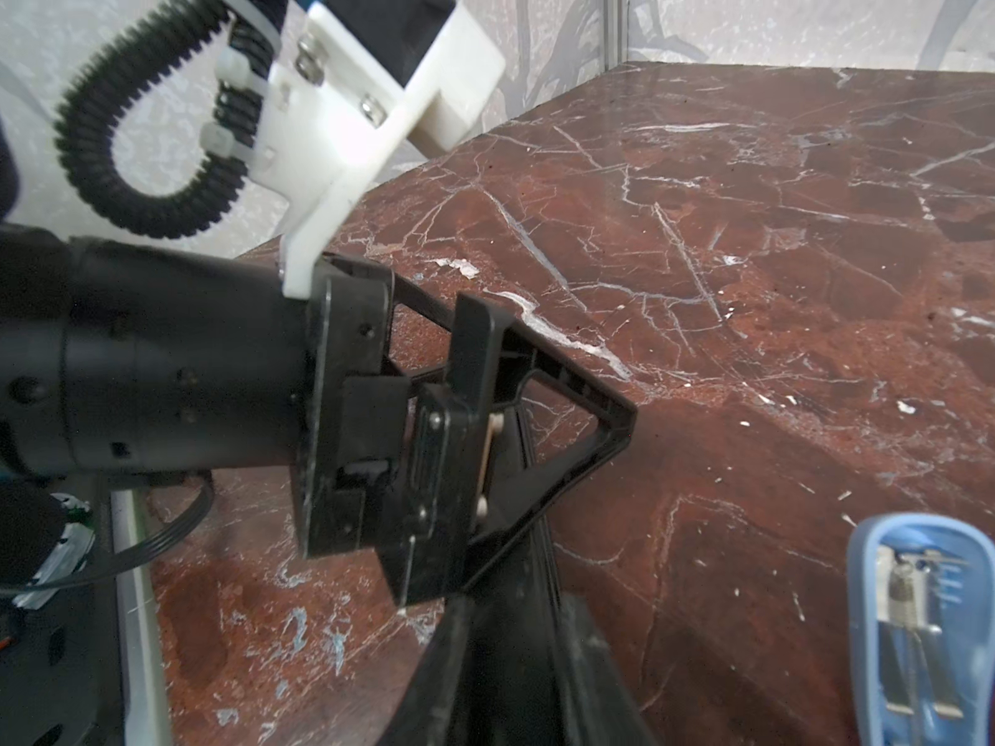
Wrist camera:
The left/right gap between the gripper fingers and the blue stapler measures 4 in to the right.
